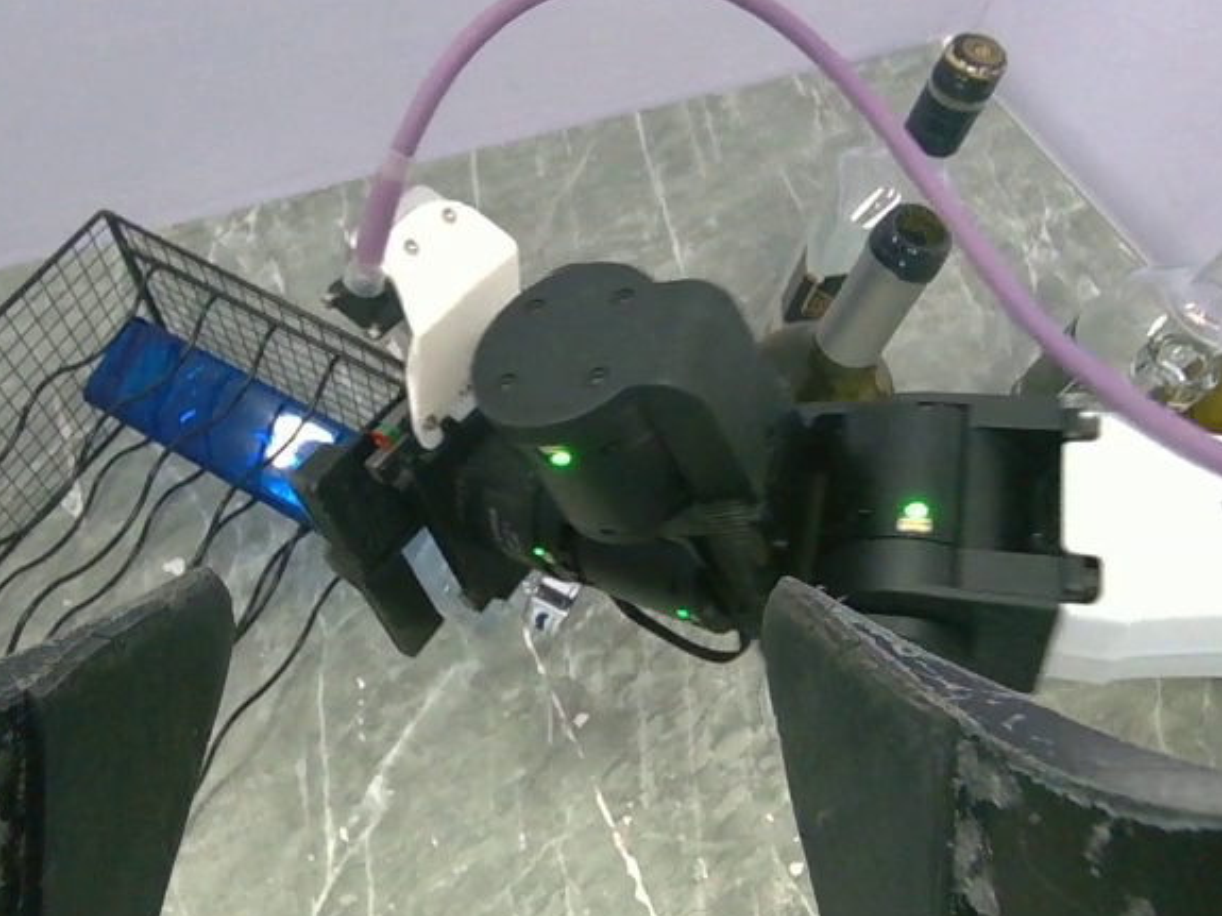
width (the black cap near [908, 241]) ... 2.6 cm
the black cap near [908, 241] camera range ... 33.4 cm
